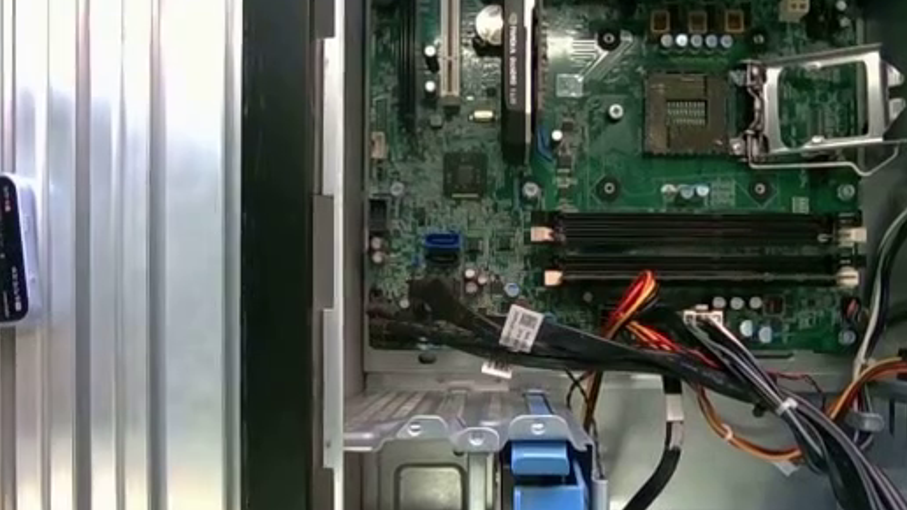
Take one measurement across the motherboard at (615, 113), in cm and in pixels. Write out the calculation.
Physical size: about 24.0 cm
Opposite edges: (370, 113), (865, 113)
Apparent size = 865 - 370 = 495 px
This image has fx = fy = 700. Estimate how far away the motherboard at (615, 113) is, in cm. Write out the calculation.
Depth = focal length * physical size / apparent size = 700 * 24.0 / 495 = 33.9 cm
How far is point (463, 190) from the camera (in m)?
0.34
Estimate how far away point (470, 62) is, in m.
0.34
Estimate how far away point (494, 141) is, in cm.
34.6
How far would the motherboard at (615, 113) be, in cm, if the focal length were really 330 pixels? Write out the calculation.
Depth = focal length * physical size / apparent size = 330 * 24.0 / 495 = 16.0 cm
